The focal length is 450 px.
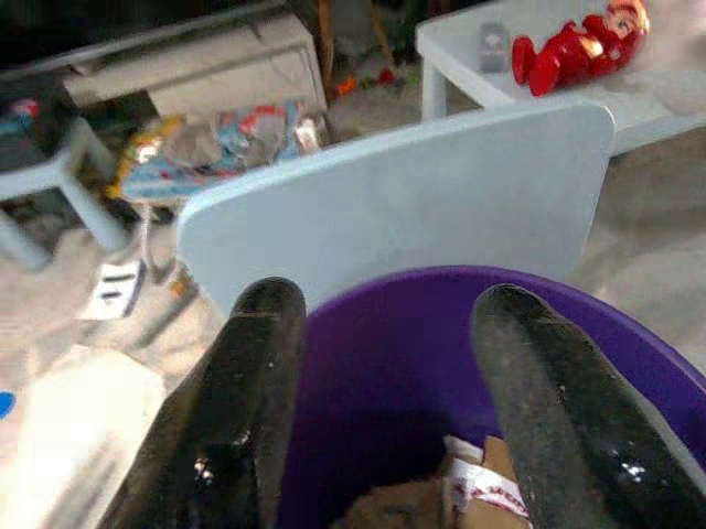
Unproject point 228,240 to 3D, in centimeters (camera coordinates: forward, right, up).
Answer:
(35.0, -9.9, 1.9)

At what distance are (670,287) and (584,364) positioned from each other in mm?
1074

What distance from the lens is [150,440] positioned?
0.062m

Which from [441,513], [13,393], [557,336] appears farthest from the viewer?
[13,393]

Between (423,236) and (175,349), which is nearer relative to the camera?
(423,236)

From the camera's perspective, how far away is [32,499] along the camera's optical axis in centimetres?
84.0

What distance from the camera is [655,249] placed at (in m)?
1.003

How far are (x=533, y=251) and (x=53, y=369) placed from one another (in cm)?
108.9

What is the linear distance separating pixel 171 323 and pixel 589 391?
1.121m

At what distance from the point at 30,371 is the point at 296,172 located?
1056mm

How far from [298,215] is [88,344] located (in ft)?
3.145

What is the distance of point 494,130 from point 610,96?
40.8cm

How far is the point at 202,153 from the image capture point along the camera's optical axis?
1.173 m

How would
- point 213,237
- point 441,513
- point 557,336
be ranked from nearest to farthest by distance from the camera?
point 557,336
point 213,237
point 441,513

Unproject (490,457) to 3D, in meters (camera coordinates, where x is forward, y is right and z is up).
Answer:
(0.443, 0.135, -0.193)

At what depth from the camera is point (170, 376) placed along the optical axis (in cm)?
97.0

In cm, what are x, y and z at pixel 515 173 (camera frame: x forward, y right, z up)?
(37.2, 13.4, 7.6)

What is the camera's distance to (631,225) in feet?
3.488

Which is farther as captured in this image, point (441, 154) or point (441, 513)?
point (441, 513)

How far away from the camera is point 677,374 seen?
25.3cm

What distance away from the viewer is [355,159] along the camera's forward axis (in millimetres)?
332

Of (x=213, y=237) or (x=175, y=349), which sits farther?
(x=175, y=349)

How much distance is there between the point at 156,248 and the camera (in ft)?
4.046
